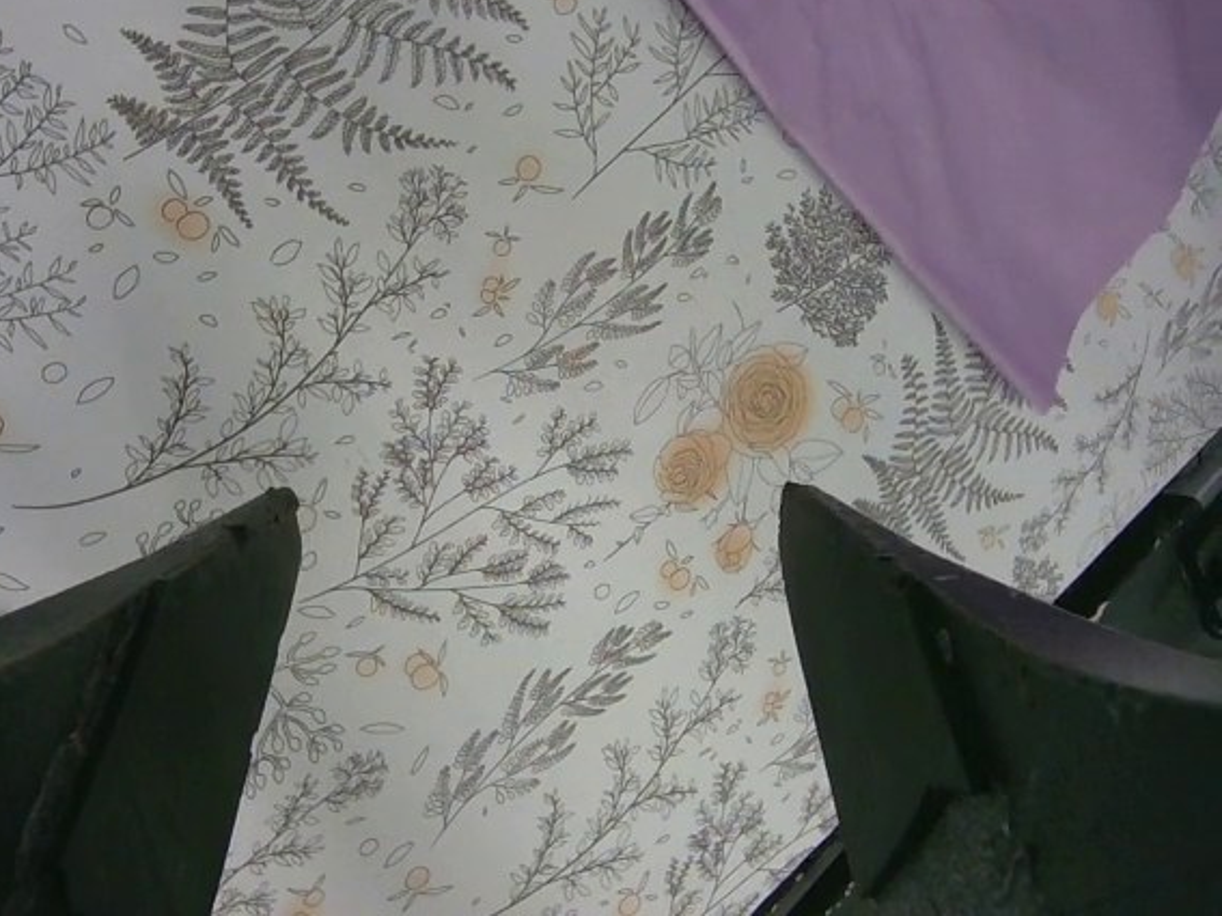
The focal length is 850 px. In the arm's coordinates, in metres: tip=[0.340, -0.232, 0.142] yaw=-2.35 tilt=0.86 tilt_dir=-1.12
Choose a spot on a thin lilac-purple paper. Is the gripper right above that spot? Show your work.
Thin lilac-purple paper: pixel (990, 54)
Where the gripper would land: (391, 436)
Error right in the picture ≈ 0.253 m
Error up in the picture ≈ 0.148 m
Picture right, in the arm's axes = (cos(yaw), sin(yaw)) = (cos(-2.35), sin(-2.35)) = (-0.703, -0.711)
Picture up, in the arm's axes = (-sin(yaw), cos(yaw)) = (0.711, -0.703)
Move = error right × picture right + error up × picture up = 0.253 × (-0.703, -0.711) + 0.148 × (0.711, -0.703) = (-0.073, -0.284) m
Target = tip + move = (0.340, -0.232) + (-0.073, -0.284) = (0.267, -0.516) m
Length of the move = √((-0.073)² + (-0.284)²) = 0.293 m
Lined up (within 0.02 m)? 0.293 ≥ 0.02, so no
